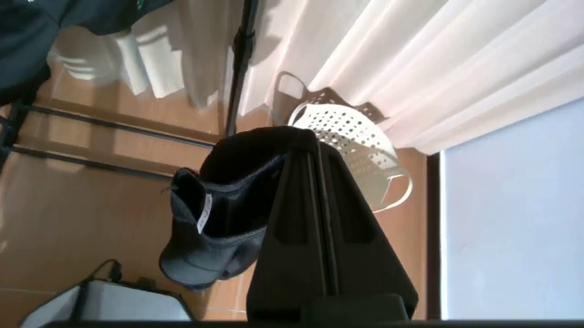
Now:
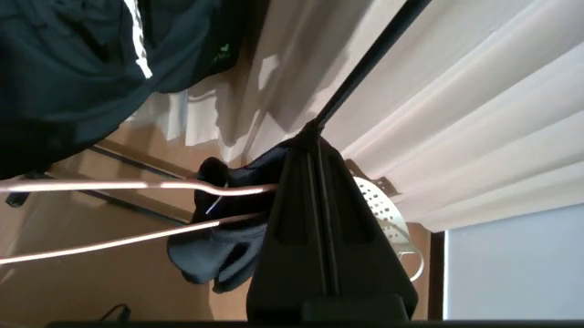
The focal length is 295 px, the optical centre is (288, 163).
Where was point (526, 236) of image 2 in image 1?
[523, 143]
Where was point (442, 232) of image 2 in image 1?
[437, 153]
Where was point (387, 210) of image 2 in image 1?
[373, 135]
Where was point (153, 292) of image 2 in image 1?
[148, 247]
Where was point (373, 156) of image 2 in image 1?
[351, 78]
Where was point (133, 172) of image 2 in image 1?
[106, 133]
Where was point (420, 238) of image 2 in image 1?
[415, 162]
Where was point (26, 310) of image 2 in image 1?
[28, 276]
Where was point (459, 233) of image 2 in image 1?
[455, 151]
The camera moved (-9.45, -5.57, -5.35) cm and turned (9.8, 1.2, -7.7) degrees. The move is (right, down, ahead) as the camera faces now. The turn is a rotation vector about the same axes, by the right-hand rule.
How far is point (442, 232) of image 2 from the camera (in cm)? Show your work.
In image 1: (437, 153)
Lens distortion: small
Corrected for the turn = (437, 153) rotated by (-9.8, -1.2, 7.7) degrees = (428, 223)
Disparity in x = 428 - 442 = -14 px
Pixels from centre = 428 - 288 = 140 px
Depth = (focal length * move right - pixels from centre * move ahead) / disparity = (295 * (-9.45) - 140 * (-5.35)) / (-14) = (-2787.75 - (-749)) / (-14) = -2038.75 / (-14) = 145.6 cm
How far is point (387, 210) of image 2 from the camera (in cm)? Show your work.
In image 1: (373, 135)
Lens distortion: small
Corrected for the turn = (373, 135) rotated by (-9.8, -1.2, 7.7) degrees = (366, 197)
Disparity in x = 366 - 387 = -21 px
Pixels from centre = 366 - 288 = 78 px
Depth = (focal length * move right - pixels from centre * move ahead) / disparity = (295 * (-9.45) - 78 * (-5.35)) / (-21) = (-2787.75 - (-417.3)) / (-21) = -2370.45 / (-21) = 112.9 cm
